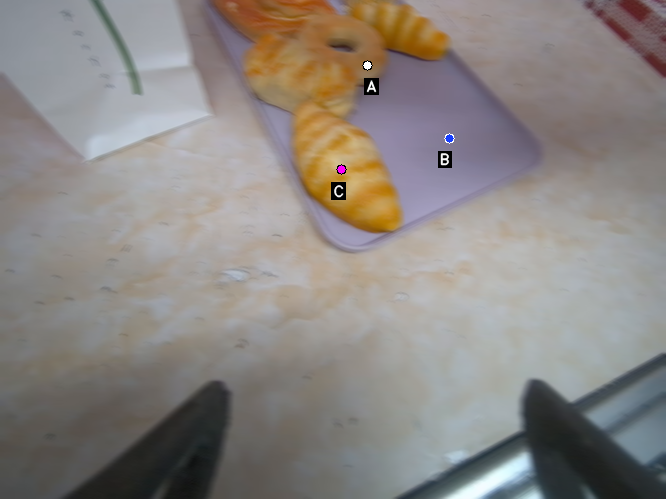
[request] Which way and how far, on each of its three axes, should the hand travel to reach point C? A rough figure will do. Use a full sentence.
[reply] The hand-frame displacement from the fingertips to point C is 23 mm left, 18 mm up and 169 mm forward.
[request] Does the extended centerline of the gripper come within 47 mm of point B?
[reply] No
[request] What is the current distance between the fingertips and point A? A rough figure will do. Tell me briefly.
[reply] Point A lies roughly 322 mm from the fingertips.
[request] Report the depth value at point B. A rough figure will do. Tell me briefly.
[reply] Point B lies at roughly 332 mm from the camera.
